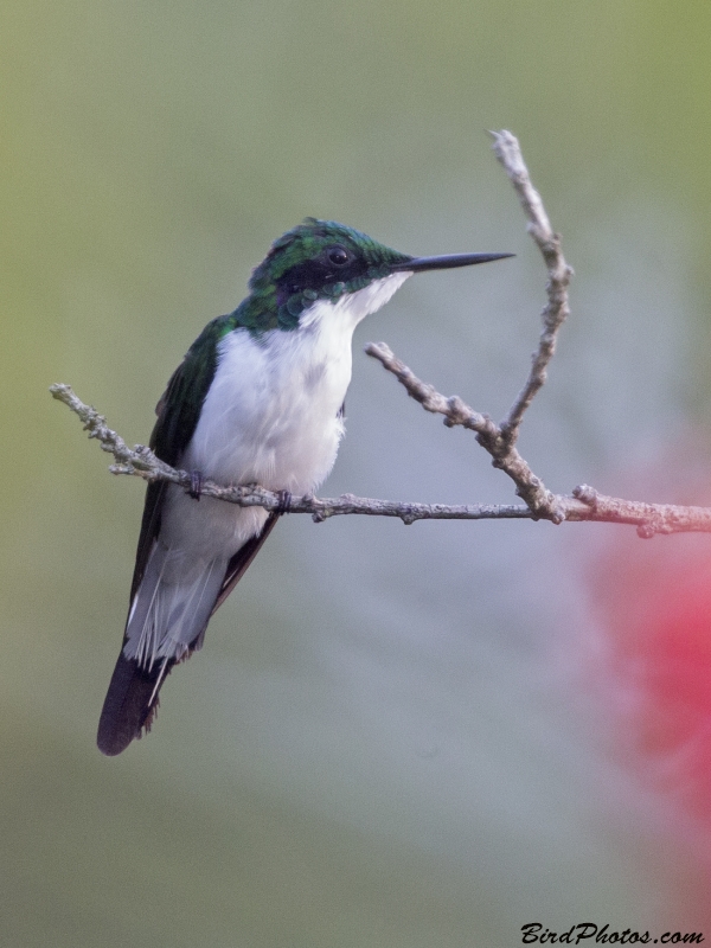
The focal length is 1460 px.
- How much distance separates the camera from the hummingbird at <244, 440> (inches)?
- 9.7 in
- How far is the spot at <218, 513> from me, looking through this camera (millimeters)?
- 277 mm
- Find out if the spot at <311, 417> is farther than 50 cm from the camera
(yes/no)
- No
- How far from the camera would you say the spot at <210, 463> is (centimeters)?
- 24.9 cm
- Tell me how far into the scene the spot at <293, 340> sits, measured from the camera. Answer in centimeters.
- 24.2 cm
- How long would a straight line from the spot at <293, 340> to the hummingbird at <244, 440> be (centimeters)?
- 1.9 cm
